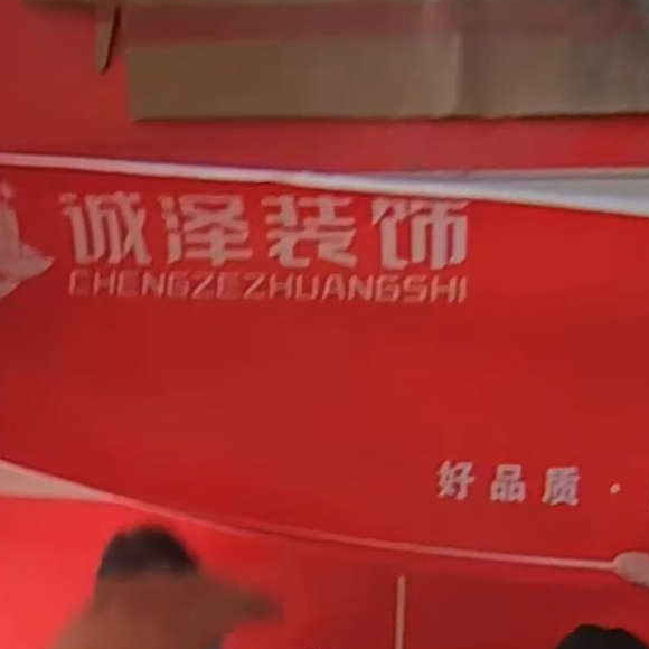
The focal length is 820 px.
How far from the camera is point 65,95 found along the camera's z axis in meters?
0.772

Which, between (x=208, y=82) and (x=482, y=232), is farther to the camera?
(x=208, y=82)

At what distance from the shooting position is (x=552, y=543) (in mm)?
646

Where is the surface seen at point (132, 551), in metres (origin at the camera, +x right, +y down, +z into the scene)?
(-0.132, 0.156, 0.547)

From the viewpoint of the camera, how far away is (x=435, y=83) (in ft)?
2.385

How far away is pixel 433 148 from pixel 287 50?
15.8 cm

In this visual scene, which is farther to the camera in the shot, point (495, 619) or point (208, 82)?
point (208, 82)

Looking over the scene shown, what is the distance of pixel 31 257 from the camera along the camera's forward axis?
29.41 inches

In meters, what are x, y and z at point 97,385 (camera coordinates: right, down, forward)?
(-0.207, 0.057, 0.743)

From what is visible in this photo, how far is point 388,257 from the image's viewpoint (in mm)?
689

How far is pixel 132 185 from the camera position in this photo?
70.7cm

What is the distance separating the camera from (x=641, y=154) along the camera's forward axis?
2.296ft

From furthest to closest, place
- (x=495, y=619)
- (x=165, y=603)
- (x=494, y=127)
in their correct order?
1. (x=494, y=127)
2. (x=495, y=619)
3. (x=165, y=603)

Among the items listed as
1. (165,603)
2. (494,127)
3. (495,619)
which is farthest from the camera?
(494,127)

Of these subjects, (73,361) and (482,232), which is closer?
(482,232)

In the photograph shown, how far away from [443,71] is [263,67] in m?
0.159

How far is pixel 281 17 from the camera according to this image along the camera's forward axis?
2.481ft

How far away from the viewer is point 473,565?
2.126 ft

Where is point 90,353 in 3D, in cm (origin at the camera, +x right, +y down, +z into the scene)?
(-21.2, 2.7, 73.8)

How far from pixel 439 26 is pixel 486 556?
0.452 metres

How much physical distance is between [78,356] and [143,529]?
0.235 meters

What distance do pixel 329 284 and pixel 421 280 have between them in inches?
3.07

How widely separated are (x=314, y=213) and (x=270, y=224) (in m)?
0.041
